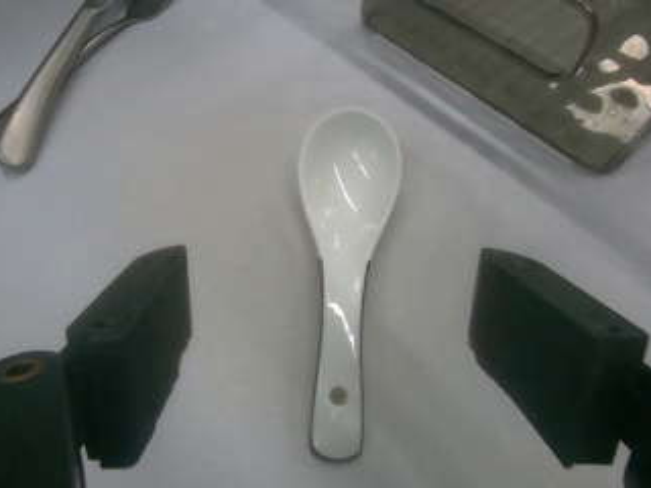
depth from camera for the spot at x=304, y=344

16.6 cm

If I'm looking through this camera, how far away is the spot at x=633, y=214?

19.0 cm

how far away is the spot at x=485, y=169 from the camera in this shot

20.2 cm

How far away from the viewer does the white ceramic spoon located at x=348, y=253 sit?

17.1 cm

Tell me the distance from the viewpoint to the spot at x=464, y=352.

16.4 cm

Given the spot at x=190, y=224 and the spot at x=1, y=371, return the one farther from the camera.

the spot at x=190, y=224

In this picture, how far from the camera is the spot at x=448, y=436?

15.2 cm

